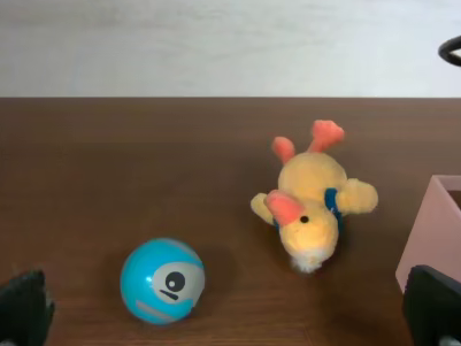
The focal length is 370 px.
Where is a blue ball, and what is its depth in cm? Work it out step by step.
Location: (162, 276)
Endpoints: (162, 238), (162, 323)
Apparent span = 323 - 238 = 85 px
Real span ≈ 5.5 cm
Distance from the camera = focal length × real span / apparent span = 370 × 5.5 / 85 = 23.9 cm
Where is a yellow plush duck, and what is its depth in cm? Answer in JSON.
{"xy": [315, 197], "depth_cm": 32.6}
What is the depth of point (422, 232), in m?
0.263
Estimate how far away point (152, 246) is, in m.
0.257
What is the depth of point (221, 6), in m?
0.549
